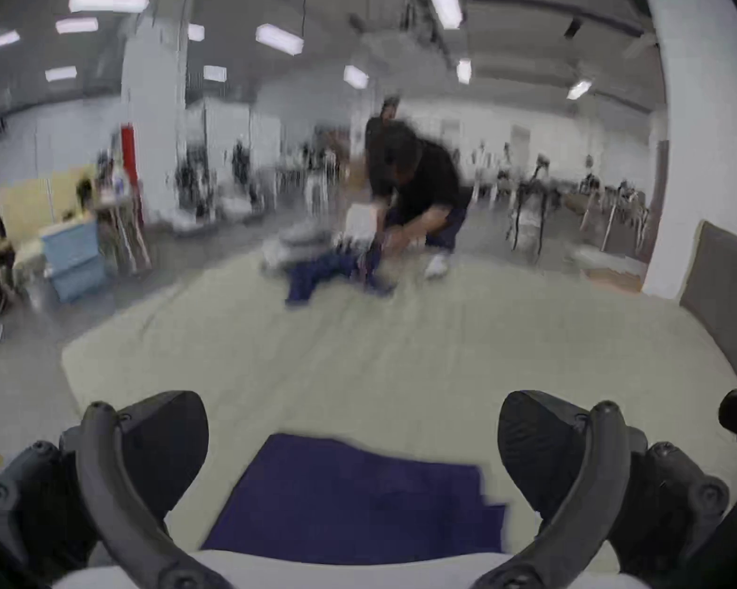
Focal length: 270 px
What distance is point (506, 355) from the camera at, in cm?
53.0cm
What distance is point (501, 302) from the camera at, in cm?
72.7cm
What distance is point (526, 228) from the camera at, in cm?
268.0cm
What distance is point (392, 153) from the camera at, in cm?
90.5cm
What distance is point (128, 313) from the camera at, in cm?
63.4cm
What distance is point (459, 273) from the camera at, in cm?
90.5cm
